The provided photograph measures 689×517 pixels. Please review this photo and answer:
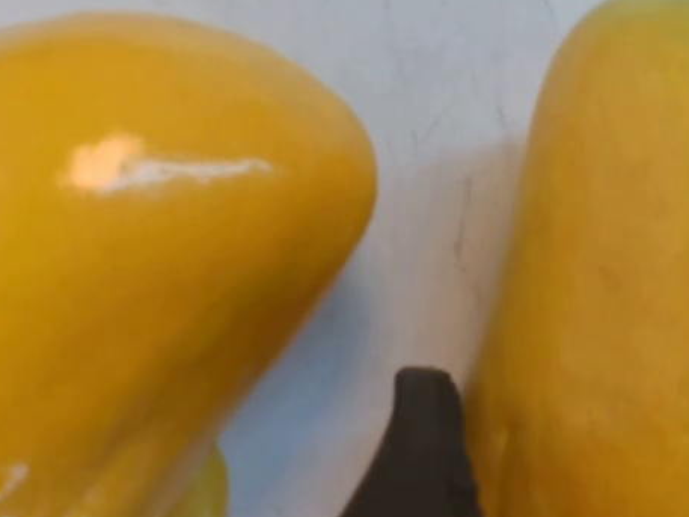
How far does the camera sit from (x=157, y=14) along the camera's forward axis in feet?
0.459

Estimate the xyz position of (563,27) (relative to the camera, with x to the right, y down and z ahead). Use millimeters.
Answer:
(33, -35, 138)

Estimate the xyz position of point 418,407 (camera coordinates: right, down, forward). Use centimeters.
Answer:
(0.8, 1.6, 9.6)

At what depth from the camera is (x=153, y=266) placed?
96 mm

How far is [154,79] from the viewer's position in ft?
0.324

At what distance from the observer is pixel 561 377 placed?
0.104 metres

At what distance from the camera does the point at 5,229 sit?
0.305ft

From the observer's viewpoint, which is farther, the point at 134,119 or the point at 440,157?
the point at 440,157

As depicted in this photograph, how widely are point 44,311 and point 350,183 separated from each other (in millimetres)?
37

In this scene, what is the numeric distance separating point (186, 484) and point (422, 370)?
3.7 cm

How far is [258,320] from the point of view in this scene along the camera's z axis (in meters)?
0.106

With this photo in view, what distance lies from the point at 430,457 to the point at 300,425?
0.073 m

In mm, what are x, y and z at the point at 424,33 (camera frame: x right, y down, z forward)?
(12, -34, 139)

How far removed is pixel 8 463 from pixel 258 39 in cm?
7.3

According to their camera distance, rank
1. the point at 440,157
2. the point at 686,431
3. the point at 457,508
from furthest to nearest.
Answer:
the point at 440,157
the point at 686,431
the point at 457,508

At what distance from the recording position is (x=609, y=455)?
99 millimetres

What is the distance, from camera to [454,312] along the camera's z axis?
148 mm

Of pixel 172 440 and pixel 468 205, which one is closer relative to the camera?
pixel 172 440

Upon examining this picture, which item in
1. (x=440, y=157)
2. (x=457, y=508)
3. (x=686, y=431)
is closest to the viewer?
(x=457, y=508)

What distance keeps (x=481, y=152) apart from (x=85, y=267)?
7.0 centimetres

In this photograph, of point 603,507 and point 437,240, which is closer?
point 603,507

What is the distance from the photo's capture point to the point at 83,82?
9.7 cm

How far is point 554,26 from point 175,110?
6.6cm
